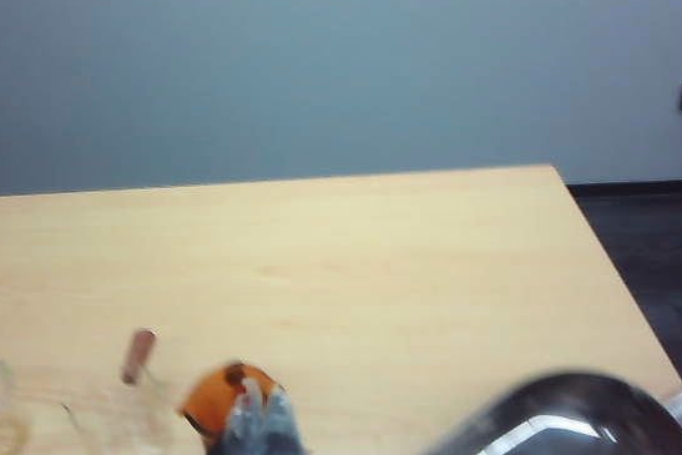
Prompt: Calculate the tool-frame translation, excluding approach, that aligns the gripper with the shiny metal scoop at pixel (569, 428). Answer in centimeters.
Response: 17.0 cm to the right; 25.0 cm down

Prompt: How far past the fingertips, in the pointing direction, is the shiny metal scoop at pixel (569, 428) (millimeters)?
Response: about 176 mm

